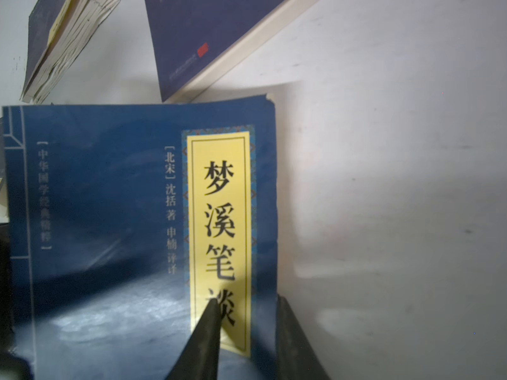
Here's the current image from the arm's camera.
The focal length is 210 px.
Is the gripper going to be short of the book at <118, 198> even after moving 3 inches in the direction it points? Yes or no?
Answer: no
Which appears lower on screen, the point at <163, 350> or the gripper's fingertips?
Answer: the point at <163, 350>
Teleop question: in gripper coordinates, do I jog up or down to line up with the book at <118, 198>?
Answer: up
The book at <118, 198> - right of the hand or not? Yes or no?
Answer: no
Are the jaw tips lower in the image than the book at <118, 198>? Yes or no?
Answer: yes
